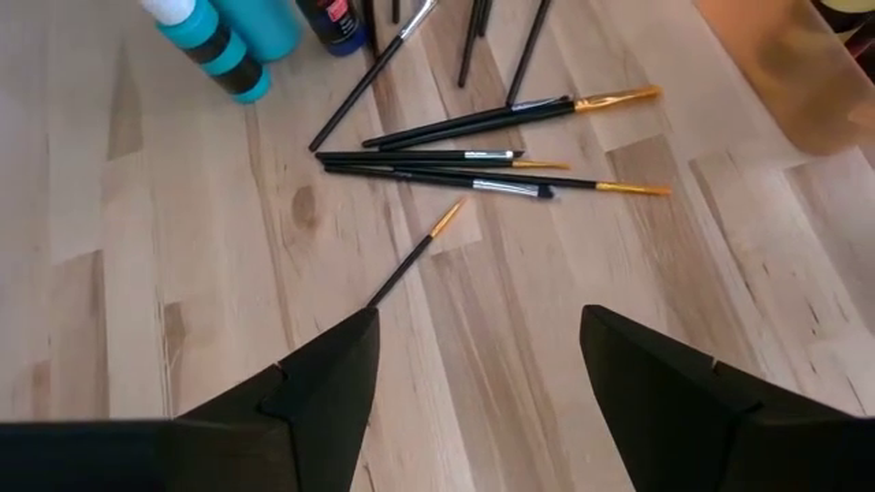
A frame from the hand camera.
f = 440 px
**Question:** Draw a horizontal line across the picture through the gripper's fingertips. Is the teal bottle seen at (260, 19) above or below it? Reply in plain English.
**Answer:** In the picture, the teal bottle seen at (260, 19) is above the gripper's fingertips.

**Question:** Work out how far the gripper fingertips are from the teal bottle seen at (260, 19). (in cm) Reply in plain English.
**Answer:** Straight-line range from the fingertips to the teal bottle seen at (260, 19): 27.7 cm.

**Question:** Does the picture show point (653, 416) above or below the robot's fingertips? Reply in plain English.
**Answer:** In the picture, point (653, 416) is below the robot's fingertips.

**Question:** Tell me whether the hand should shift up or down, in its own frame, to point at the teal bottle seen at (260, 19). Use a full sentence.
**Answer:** To aim directly at the teal bottle seen at (260, 19), the end effector must shift, in its own frame, up.

